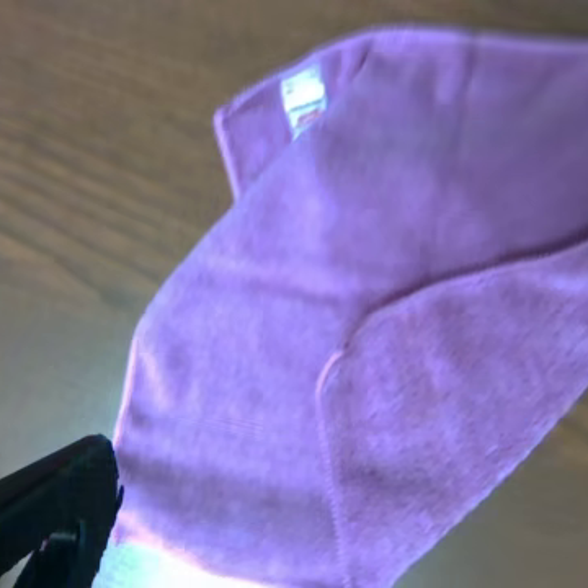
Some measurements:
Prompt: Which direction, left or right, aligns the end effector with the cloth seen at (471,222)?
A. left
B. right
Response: B. right

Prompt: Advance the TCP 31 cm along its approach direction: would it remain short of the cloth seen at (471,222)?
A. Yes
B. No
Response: B. No

